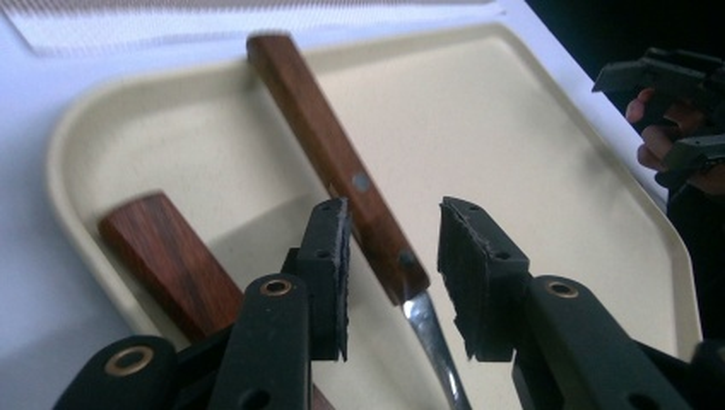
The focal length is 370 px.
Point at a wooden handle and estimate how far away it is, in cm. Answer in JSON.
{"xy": [272, 55], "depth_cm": 11.8}
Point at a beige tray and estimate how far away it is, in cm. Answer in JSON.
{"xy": [469, 132], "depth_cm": 22.6}
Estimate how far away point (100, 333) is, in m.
0.08
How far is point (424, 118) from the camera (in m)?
0.20
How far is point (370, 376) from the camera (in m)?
0.11
